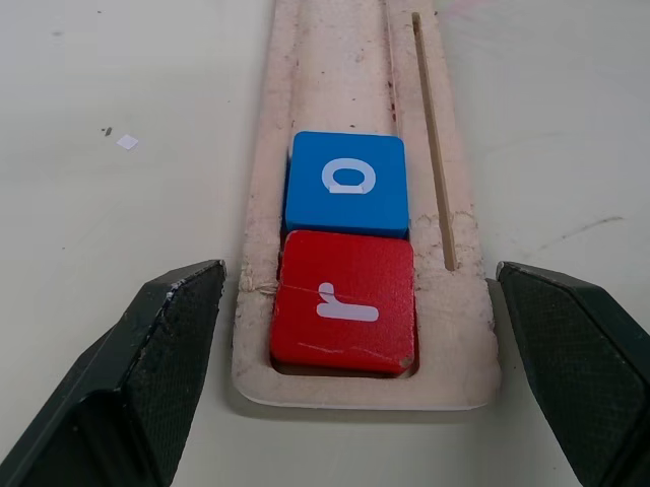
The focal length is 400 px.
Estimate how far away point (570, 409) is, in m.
0.072
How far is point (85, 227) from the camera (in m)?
0.107
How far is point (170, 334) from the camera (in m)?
0.070
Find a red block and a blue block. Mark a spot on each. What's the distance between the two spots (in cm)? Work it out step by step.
Red block: pixel (343, 315), depth ≈ 8.6 cm
Blue block: pixel (346, 177), depth ≈ 10.2 cm
Difference across the image ≈ 3.3 cm
Depth difference = 10.2 - 8.6 = 1.6 cm
Straight-line distance = sqrt(difference across the image^2 + depth difference^2) = sqrt(3.3^2 + 1.6^2) = 3.7 cm
